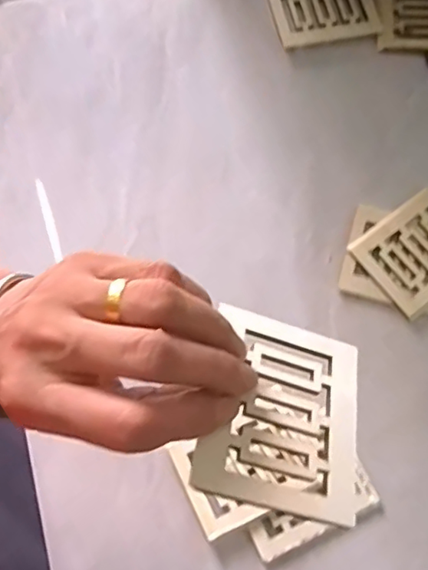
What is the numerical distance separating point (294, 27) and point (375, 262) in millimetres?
199

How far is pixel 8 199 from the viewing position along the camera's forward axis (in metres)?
0.412

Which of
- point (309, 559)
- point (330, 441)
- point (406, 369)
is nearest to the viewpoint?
point (330, 441)

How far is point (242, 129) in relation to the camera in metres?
0.432

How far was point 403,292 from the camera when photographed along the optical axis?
1.259 feet

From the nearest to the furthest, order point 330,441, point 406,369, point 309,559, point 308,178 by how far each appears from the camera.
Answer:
point 330,441 < point 309,559 < point 406,369 < point 308,178

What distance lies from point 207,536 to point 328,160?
27.2cm

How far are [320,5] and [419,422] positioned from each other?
0.326m

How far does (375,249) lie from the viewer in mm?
392

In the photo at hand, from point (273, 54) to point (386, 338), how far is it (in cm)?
23.5

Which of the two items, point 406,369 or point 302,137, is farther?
point 302,137

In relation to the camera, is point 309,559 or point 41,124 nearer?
point 309,559

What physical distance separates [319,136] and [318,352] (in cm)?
22.9

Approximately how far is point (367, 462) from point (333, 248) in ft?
0.474

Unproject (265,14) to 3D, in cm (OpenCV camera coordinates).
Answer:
(4.1, -21.2, 45.6)

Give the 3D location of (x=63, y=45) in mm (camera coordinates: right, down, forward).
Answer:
(-117, -186, 453)

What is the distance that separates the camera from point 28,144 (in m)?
0.421

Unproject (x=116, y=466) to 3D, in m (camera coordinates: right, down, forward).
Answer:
(-0.061, 0.113, 0.354)

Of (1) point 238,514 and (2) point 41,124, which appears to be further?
(2) point 41,124

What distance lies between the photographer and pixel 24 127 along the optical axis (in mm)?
426

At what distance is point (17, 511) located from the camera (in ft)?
1.230

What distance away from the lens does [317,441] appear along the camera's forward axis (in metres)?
0.229

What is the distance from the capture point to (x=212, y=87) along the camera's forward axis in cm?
44.2
